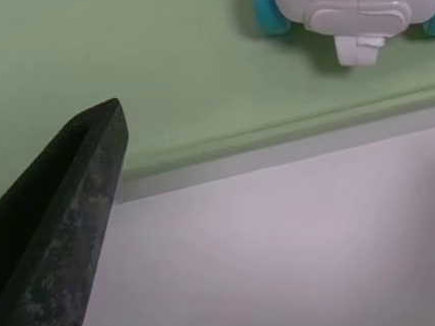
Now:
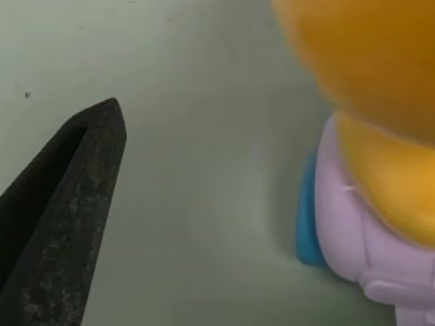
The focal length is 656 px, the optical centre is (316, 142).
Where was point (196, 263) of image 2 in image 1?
[175, 55]
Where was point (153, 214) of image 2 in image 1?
[135, 24]
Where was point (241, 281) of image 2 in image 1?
[213, 63]
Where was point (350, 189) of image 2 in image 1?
out of view
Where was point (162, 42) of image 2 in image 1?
out of view
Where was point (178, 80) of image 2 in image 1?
out of view
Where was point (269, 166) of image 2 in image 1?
out of view
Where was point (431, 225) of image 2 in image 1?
out of view
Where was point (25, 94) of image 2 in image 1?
out of view
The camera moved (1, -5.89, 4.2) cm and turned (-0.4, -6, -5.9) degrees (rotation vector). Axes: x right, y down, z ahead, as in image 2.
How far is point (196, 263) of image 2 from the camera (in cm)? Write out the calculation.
Match in image 1: (175, 55)
Lens distortion: small
Without the rotation = (175, 55) rotated by (0.4, 6, 5.9) degrees = (255, 41)
Parallax in y = 41 - 263 = -222 px
Pixels from centre = 41 - 142 = -101 px
Depth = (focal length · move down - pixels from centre · move ahead) / parallax = (656 · (-5.89) - (-101) · 4.2) / (-222) = (-3863.84 - (-424.2)) / (-222) = -3439.64 / (-222) = 15.5 cm
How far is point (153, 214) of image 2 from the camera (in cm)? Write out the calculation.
Match in image 1: (135, 24)
Lens distortion: small
Without the rotation = (135, 24) rotated by (0.4, 6, 5.9) degrees = (220, 8)
Parallax in y = 8 - 214 = -206 px
Pixels from centre = 8 - 142 = -134 px
Depth = (focal length · move down - pixels from centre · move ahead) / parallax = (656 · (-5.89) - (-134) · 4.2) / (-206) = (-3863.84 - (-562.8)) / (-206) = -3301.04 / (-206) = 16.0 cm
